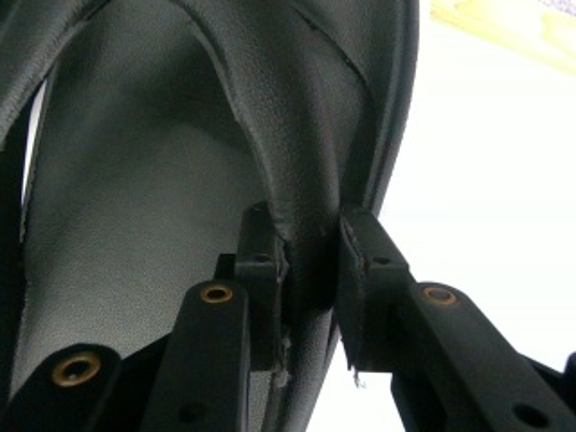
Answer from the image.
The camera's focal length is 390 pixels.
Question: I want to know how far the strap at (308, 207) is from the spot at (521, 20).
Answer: Straight-line distance, the strap at (308, 207) to the spot at (521, 20): 33.6 cm.

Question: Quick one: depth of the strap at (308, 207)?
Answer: From the lens, the strap at (308, 207) is about 8.5 cm away.

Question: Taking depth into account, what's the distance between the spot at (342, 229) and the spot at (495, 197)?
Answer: The distance from the spot at (342, 229) to the spot at (495, 197) is 27.6 cm.

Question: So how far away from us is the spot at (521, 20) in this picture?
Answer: Measured from the camera, the spot at (521, 20) is 32.1 cm away.

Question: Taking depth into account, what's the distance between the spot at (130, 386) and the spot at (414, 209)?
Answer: The distance of the spot at (130, 386) from the spot at (414, 209) is about 28.8 cm.

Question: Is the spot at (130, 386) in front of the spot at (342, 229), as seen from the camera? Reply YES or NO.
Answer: YES

